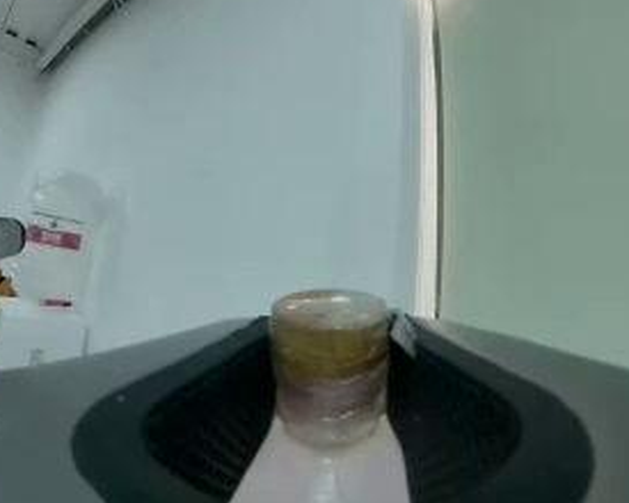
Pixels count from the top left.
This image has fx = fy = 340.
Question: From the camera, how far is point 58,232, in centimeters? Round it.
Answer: 107 cm

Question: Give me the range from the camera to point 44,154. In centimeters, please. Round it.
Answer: 217 cm

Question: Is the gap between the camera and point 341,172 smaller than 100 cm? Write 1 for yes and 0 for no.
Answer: 1

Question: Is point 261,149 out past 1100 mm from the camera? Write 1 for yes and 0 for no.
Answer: 0

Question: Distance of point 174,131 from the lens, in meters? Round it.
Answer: 1.01 m

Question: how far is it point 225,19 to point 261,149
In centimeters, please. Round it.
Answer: 60 cm

